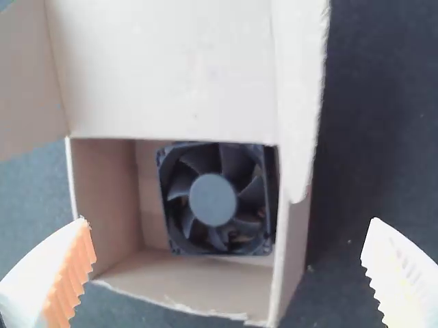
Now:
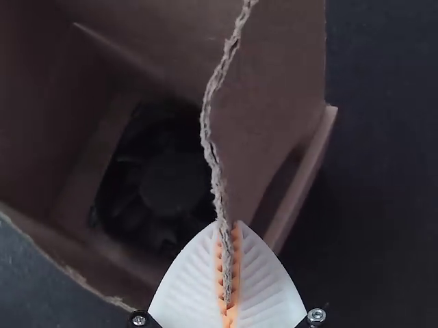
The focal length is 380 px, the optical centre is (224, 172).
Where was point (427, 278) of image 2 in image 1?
[431, 200]
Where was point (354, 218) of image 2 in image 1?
[354, 164]
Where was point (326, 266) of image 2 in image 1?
[342, 209]
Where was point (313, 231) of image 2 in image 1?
[323, 183]
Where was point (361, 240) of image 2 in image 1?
[364, 181]
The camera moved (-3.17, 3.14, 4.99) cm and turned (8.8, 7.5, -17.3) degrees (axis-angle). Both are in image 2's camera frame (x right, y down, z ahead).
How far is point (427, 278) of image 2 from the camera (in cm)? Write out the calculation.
Same point in image 1: (431, 200)
Lens distortion: too large to triangulate
Estimated depth ≈ 21.9 cm
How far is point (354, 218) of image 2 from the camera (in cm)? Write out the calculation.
Same point in image 1: (354, 164)
Lens distortion: too large to triangulate
Estimated depth ≈ 23.7 cm
